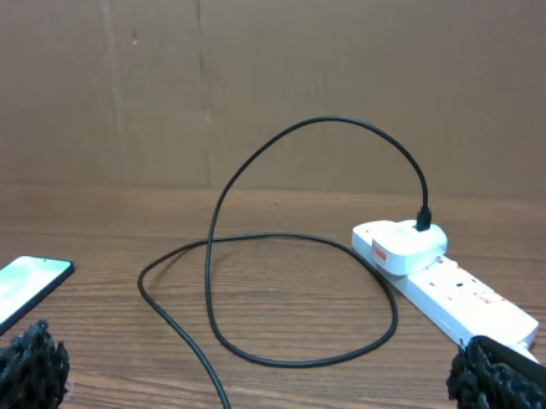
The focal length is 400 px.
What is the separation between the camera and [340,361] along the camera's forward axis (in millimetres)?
326

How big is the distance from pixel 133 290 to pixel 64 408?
13.9cm

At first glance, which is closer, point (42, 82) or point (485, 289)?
point (485, 289)

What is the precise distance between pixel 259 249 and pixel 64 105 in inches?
15.90

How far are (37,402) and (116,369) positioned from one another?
267mm

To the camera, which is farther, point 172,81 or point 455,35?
point 172,81

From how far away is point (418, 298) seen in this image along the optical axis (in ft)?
1.24

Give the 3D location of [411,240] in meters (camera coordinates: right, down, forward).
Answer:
(0.132, 0.035, 0.387)

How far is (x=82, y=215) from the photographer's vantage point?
1.878 ft

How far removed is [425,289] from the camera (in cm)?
37.1

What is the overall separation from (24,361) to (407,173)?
595mm

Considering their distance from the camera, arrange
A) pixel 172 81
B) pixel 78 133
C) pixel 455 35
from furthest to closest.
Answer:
pixel 78 133 → pixel 172 81 → pixel 455 35

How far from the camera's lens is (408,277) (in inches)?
15.22

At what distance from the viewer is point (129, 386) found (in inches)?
12.09

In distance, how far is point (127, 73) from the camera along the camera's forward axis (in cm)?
59.9

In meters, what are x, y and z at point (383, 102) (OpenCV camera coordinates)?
(0.157, -0.144, 0.574)

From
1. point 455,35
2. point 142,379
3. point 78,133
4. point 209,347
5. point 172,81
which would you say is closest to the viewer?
point 142,379

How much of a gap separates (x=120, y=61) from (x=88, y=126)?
119 mm

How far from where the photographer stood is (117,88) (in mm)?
610

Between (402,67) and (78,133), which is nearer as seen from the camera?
(402,67)

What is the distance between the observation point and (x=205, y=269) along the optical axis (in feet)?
1.39

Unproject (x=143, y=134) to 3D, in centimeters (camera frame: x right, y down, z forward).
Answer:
(-20.4, -11.0, 63.4)

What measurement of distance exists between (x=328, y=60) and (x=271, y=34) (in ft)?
0.28
